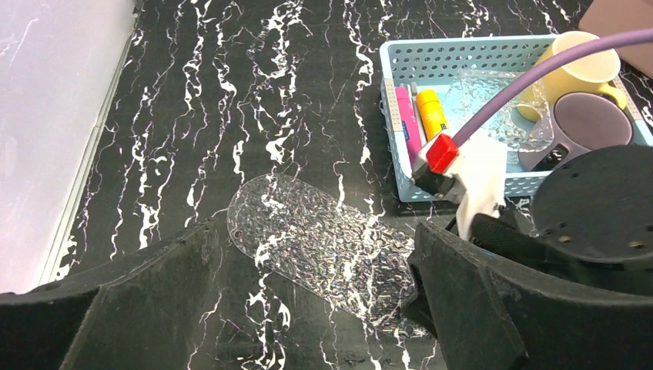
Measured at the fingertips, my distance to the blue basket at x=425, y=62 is 40.4cm.
